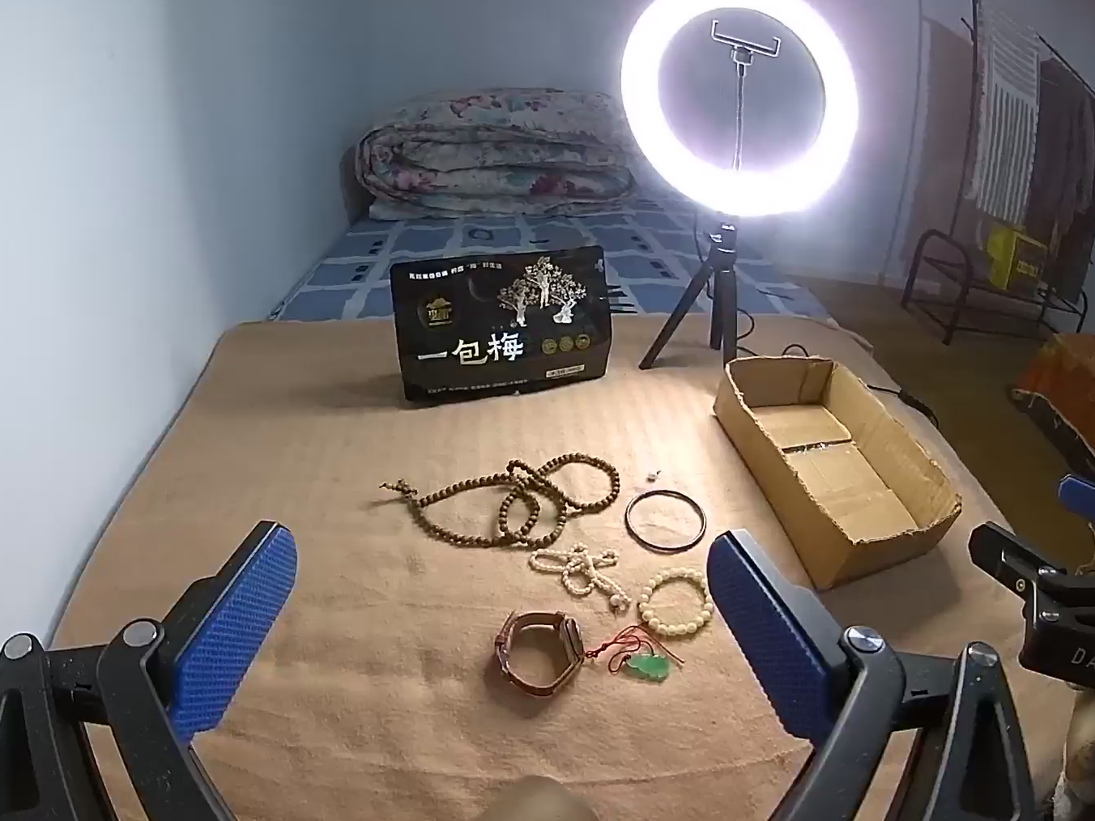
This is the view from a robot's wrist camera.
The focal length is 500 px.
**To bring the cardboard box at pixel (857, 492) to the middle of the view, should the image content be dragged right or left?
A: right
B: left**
B

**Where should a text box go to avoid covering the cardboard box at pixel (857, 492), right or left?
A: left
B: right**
A

